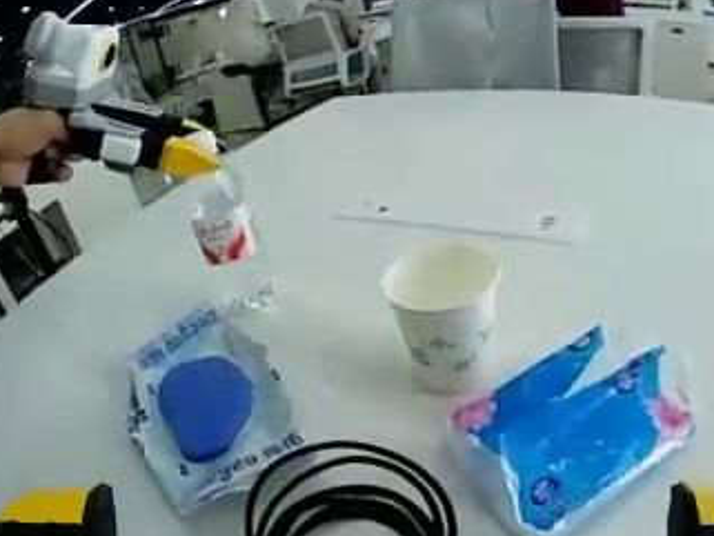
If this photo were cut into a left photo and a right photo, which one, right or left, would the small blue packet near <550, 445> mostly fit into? right
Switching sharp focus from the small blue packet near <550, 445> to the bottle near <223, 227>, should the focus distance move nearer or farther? farther
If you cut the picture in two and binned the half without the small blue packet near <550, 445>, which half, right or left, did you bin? left
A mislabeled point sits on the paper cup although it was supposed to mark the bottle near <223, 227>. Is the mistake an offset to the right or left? right
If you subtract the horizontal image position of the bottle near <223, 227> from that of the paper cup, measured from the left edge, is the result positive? yes
